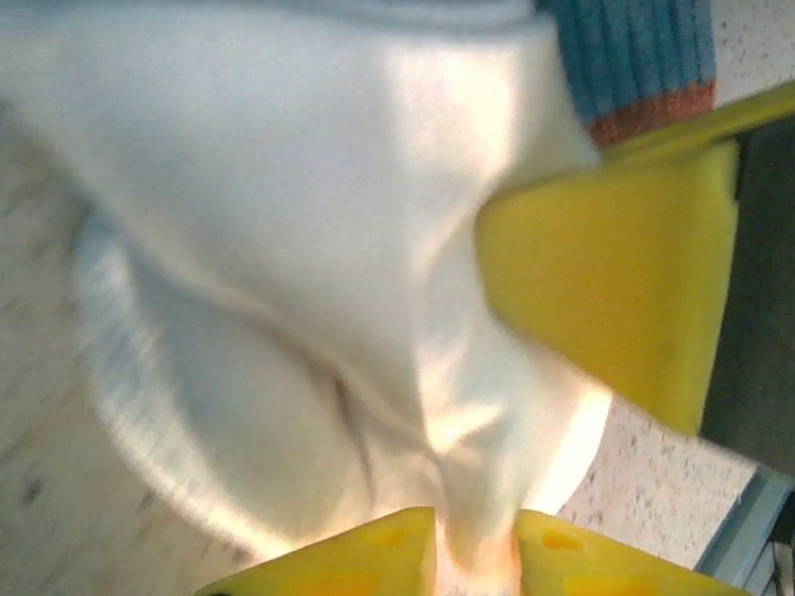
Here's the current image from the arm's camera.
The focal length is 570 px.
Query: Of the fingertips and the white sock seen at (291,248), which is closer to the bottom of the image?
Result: the fingertips
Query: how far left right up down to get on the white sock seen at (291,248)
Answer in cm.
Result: left by 2.3 centimeters and up by 5.0 centimeters
